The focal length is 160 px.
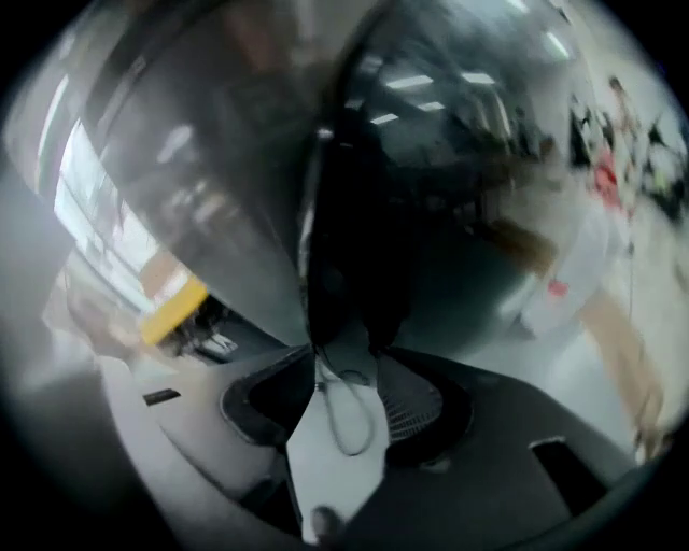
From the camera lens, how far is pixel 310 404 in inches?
20.58

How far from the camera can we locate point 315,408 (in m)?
0.506

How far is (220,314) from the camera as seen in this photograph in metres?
0.330

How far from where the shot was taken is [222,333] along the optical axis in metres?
0.368

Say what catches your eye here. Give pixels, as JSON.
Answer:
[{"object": "dark washing machine", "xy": [452, 140]}]

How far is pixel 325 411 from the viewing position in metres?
0.491

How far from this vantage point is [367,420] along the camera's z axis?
17.18 inches
